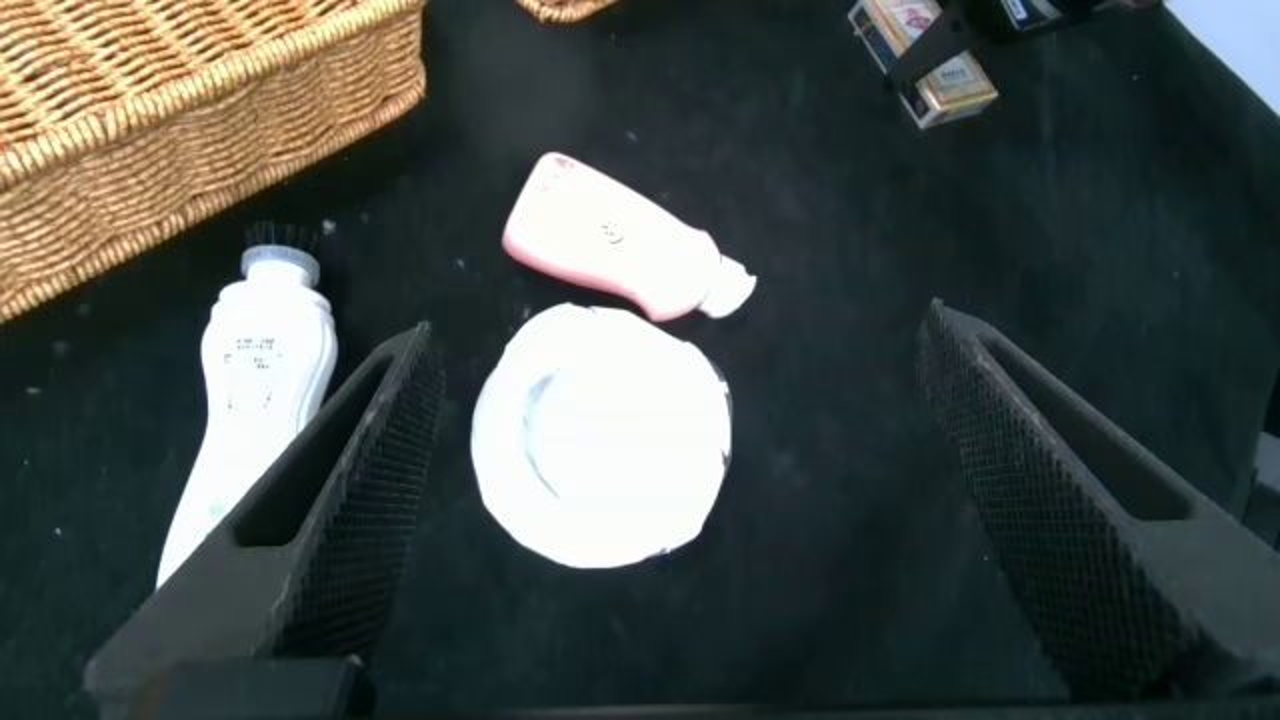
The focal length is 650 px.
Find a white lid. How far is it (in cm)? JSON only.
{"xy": [731, 289], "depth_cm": 30.1}
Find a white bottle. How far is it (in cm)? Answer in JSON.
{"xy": [269, 349], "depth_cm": 21.5}
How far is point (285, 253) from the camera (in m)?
0.23
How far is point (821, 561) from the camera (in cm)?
28.8
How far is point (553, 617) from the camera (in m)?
0.25
